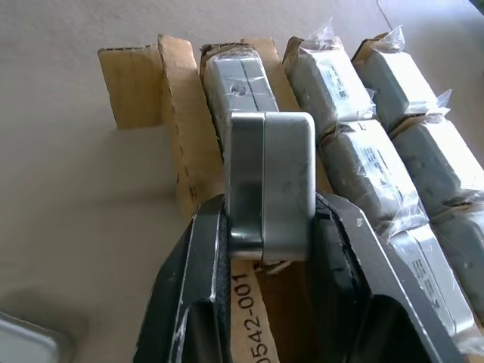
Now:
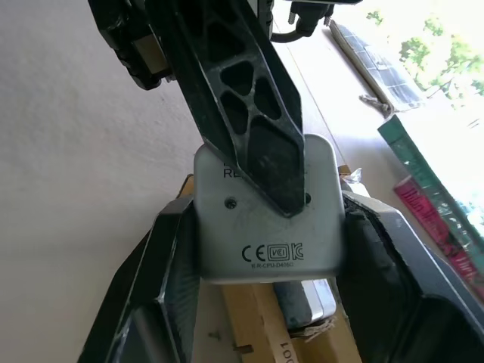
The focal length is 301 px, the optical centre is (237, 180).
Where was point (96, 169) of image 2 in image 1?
[27, 77]
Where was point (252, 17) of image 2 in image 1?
moved
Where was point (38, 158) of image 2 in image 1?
out of view
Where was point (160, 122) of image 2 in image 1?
[116, 14]
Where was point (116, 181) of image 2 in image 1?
[53, 89]
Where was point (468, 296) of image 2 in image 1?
on the gripper
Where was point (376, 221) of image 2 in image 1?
on the gripper
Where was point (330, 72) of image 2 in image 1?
out of view
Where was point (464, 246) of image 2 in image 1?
out of view
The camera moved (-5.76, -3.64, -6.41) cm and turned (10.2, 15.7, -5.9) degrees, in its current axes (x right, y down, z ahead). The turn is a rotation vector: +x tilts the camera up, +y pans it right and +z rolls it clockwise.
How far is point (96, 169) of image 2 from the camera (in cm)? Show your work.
In image 1: (27, 77)
Lens distortion: small
With the camera's turn undone = (27, 77) rotated by (-10.2, -15.7, 5.9) degrees = (-96, 85)
Disparity in x = -96 - 96 = -192 px
Pixels from centre = -96 - 237 = -333 px
Depth = (focal length · move right - pixels from centre · move ahead) / disparity = (301 · (-5.76) - (-333) · (-6.41)) / (-192) = (-1733.76 - 2134.53) / (-192) = -3868.29 / (-192) = 20.1 cm
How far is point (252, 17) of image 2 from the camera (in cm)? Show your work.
In image 1: it moved, so can't triangulate
Depth ≈ 7.4 cm
